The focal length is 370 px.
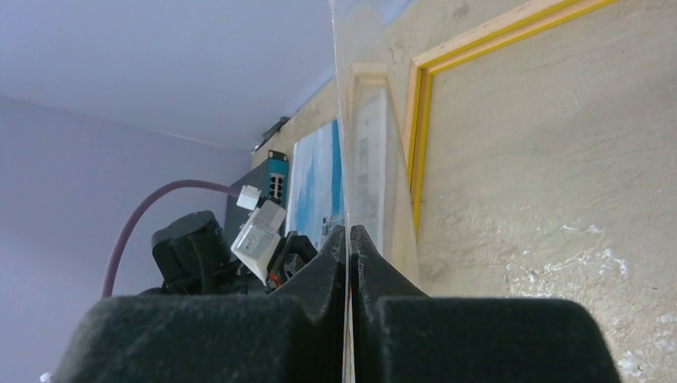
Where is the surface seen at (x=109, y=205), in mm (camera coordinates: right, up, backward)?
(-516, -32, -841)

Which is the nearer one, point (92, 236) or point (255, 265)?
point (255, 265)

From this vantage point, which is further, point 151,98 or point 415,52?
point 151,98

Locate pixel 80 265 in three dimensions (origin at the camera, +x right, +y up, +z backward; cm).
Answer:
(-54.6, -15.7, -78.6)

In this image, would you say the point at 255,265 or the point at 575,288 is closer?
the point at 575,288

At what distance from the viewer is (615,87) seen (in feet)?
0.81

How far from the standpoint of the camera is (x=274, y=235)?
0.35 metres

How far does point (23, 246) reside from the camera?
748 millimetres

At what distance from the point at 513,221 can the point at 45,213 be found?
35.25 inches

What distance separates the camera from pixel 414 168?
1.348ft

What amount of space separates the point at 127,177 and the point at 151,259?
7.94 inches

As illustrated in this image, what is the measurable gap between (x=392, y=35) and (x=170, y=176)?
0.67 m

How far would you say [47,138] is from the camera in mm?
807

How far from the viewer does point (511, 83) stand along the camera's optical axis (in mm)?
323

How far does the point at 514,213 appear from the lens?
11.85 inches

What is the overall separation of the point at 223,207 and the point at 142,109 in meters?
0.30

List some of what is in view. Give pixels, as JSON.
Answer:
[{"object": "clear pane", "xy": [364, 130]}]

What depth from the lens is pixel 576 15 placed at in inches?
11.04
